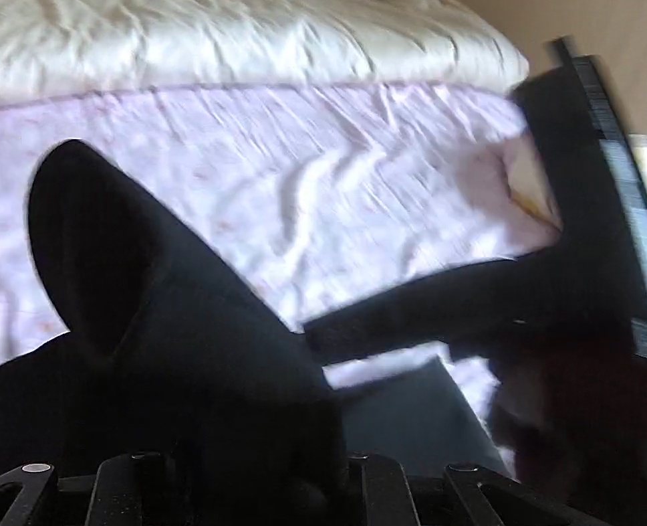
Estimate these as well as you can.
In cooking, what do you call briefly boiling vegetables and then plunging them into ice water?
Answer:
Blanching
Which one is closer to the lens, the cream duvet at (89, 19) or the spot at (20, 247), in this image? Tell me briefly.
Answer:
The spot at (20, 247) is the nearer one.
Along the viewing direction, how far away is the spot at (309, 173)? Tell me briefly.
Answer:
That's 0.590 m.
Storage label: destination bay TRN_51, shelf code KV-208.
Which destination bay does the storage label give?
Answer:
The destination bay is TRN_51.
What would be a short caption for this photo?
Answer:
Black objects above a bed
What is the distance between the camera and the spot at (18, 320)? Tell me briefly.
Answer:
Its depth is about 0.316 m.
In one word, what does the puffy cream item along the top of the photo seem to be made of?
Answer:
Fabric
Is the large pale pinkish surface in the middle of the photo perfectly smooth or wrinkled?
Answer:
Wrinkled
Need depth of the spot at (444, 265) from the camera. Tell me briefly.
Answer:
Depth: 0.543 m.
